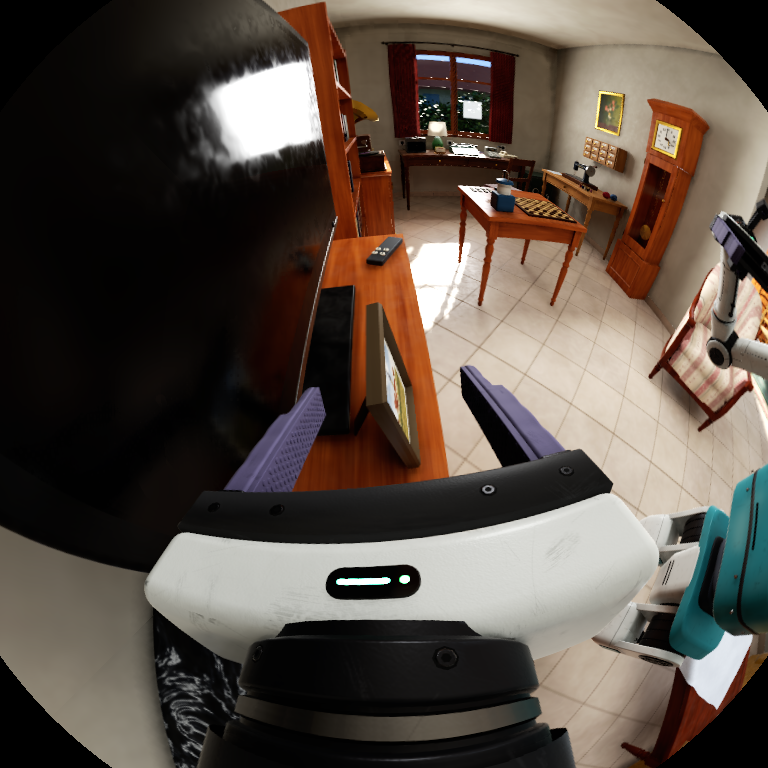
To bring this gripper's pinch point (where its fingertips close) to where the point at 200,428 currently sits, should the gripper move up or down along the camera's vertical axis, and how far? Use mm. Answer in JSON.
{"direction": "down", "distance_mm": 23}

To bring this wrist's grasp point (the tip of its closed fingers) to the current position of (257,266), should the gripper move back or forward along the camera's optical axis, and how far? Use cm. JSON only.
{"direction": "forward", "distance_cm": 4.0}

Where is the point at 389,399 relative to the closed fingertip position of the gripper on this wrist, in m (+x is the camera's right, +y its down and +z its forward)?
(0.001, 0.013, 0.124)

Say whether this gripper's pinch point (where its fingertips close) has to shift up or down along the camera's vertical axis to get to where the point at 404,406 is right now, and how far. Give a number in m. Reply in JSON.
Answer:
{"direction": "down", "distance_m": 0.029}

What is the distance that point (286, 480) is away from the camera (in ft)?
0.417

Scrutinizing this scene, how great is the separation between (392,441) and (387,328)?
150 mm

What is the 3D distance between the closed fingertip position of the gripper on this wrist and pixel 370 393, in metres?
0.064

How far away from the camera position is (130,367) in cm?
9.9

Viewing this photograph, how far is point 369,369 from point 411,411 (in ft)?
0.621

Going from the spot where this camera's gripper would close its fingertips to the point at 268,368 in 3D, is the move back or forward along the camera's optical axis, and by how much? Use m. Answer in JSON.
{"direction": "forward", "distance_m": 0.065}

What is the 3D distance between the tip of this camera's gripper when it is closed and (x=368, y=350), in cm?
10.6

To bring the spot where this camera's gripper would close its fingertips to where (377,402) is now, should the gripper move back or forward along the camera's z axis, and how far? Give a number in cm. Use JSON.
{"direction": "forward", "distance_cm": 5.3}

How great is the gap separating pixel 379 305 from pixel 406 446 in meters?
0.178

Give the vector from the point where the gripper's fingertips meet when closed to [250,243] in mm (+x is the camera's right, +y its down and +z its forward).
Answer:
(-134, -141, 21)

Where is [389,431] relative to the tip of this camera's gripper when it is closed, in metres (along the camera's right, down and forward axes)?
(0.001, 0.046, 0.098)

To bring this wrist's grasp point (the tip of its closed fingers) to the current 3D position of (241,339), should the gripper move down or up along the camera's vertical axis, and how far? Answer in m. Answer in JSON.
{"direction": "up", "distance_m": 0.044}

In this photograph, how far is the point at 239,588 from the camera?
4.5cm

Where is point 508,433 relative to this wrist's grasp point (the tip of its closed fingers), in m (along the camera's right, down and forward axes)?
(0.048, 0.015, -0.097)

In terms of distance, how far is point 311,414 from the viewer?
0.592ft

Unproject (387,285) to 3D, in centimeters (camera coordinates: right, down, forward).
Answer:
(0.9, -24.9, 68.8)
